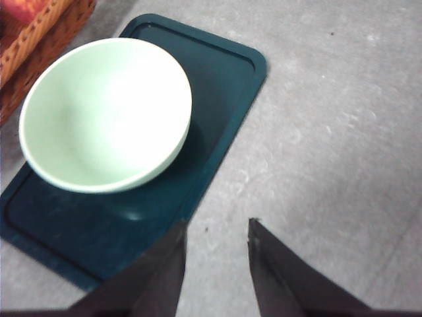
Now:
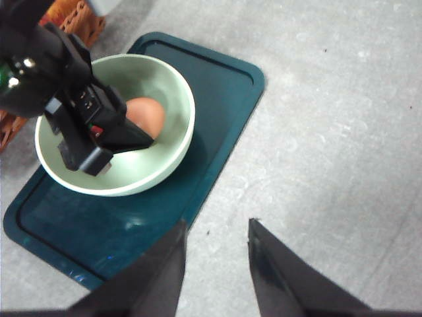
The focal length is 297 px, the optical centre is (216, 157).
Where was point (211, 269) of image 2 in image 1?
[210, 268]
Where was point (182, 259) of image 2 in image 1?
on the gripper
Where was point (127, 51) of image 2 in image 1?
[119, 35]
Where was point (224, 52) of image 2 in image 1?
[223, 36]
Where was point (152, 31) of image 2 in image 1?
[146, 12]
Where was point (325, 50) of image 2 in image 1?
[332, 33]
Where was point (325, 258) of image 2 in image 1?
[330, 256]
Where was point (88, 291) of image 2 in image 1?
[82, 291]
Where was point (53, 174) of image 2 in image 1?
[40, 169]
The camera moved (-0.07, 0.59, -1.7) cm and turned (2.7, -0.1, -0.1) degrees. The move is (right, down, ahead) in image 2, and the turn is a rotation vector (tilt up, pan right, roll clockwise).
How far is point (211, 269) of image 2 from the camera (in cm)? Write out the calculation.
Match in image 1: (210, 268)
Lens distortion: small
Corrected for the turn = (210, 268) rotated by (-2.7, 0.1, 0.1) degrees = (210, 284)
Shift in y = 284 - 269 = 15 px
Pixels from centre = 284 - 157 = 127 px
Depth = (focal length * move down - pixels from centre * move ahead) / shift = (297 * 0.59 - 127 * (-1.7)) / 15 = (175.23 - (-215.9)) / 15 = 391.13 / 15 = 26.1 cm
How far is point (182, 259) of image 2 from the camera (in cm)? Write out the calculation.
Match in image 1: it moves with the camera, so can't triangulate
Depth: about 10.9 cm
